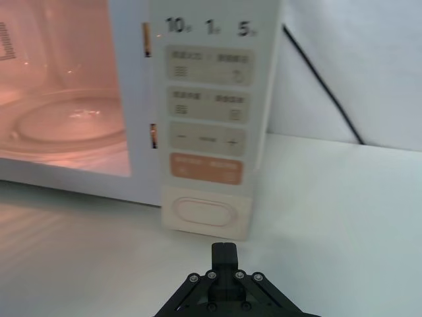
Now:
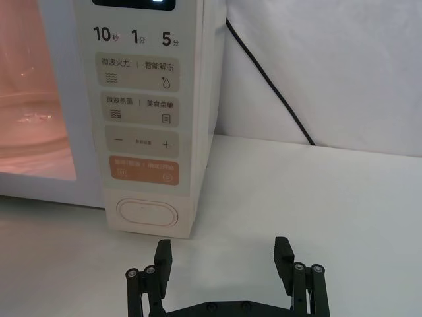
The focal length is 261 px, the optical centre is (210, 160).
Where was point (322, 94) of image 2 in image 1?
[377, 90]
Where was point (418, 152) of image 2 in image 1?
out of view
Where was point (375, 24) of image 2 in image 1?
out of view
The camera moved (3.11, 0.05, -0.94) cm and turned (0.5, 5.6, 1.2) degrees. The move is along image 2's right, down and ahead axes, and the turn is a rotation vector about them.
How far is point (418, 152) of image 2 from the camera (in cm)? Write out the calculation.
Same point in image 1: out of view, so can't triangulate
Depth by eye ≈ 47.5 cm
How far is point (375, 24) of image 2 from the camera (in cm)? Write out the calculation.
Same point in image 1: out of view, so can't triangulate
Depth by eye ≈ 38.3 cm
